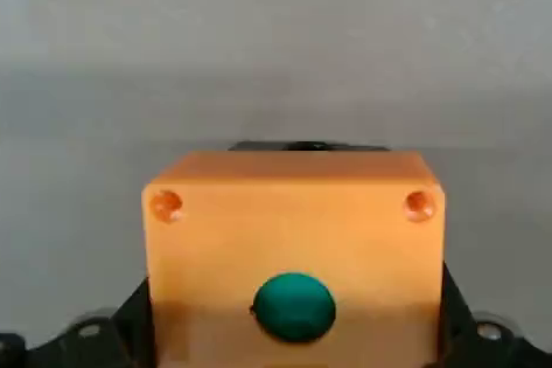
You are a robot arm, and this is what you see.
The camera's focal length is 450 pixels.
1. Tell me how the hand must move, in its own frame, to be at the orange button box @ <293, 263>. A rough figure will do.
0 centimetres left, 2 centimetres up and 4 centimetres back, relative to the hand.
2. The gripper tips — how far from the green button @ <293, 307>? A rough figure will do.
About 4 centimetres straight-line.
